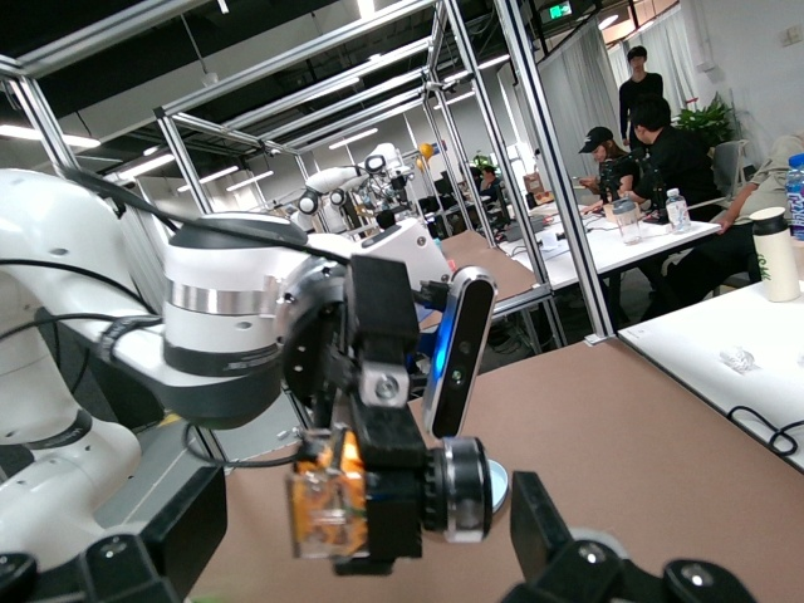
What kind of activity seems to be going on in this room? Robot arm testing or setup
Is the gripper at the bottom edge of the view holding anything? No, its black fingers are open and don't appear to be holding anything.
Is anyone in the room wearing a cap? Yes, a person sitting at the table in the background is wearing a dark cap.
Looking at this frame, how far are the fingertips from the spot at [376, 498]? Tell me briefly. It measures 6.9 cm.
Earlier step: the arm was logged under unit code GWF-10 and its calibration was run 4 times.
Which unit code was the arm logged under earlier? The arm was logged under unit code GWF-10.
